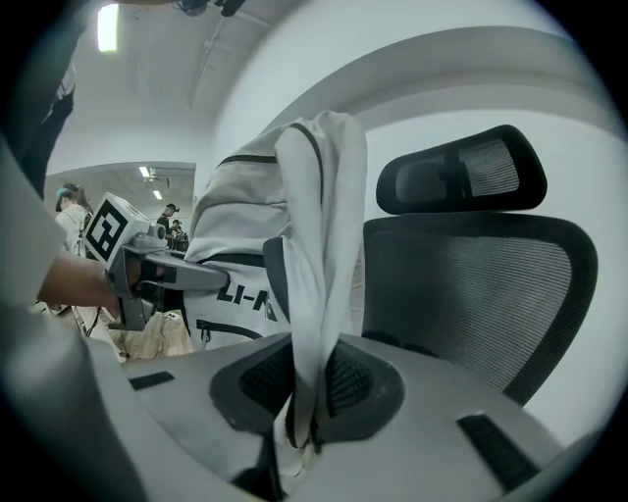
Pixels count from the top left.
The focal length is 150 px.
**In the actual world, the spot at pixel (407, 163) is how far from the spot at pixel (404, 295), in inches?**
The distance is about 12.7 inches.

**Estimate the camera's range to the spot at pixel (413, 247). Give it in inches.**
It's about 11.6 inches away.

**How far into the scene is the spot at pixel (303, 374), counting from the camera, in inches?**
About 3.2 inches from the camera.

**What is the distance between the camera and the spot at pixel (436, 251), in inches?**
The spot at pixel (436, 251) sits about 10.0 inches away.

